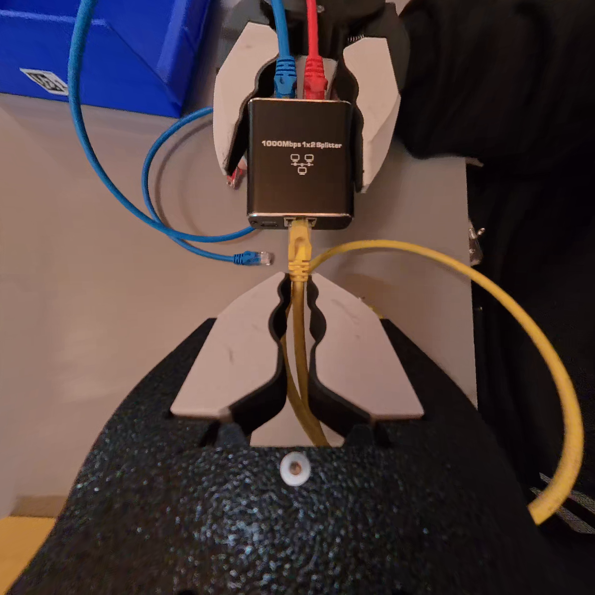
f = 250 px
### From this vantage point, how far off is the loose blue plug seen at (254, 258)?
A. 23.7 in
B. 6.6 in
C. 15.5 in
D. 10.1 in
D

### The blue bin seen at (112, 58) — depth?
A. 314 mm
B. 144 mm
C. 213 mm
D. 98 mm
C

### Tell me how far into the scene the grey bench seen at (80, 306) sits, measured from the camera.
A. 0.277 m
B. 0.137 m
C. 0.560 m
A

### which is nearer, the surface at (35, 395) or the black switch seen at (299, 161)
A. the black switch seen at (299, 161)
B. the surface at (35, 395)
A

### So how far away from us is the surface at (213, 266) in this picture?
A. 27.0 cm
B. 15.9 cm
A

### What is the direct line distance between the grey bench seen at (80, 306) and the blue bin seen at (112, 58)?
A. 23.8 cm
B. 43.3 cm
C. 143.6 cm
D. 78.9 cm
A

